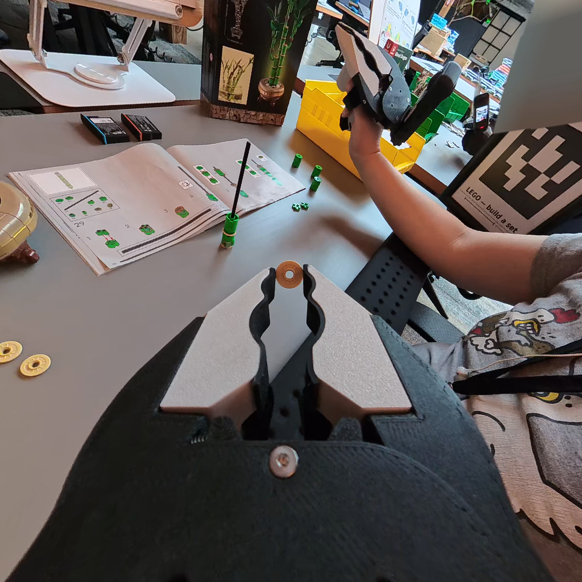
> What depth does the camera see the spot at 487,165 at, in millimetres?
Close to 587 millimetres.
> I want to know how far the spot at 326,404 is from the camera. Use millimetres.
Maybe 71 millimetres.
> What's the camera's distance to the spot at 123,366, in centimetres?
22.0 centimetres from the camera.
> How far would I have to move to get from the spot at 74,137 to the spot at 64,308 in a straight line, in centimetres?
That's roughly 28.5 centimetres.
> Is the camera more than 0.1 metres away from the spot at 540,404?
yes
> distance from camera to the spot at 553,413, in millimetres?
218 millimetres.
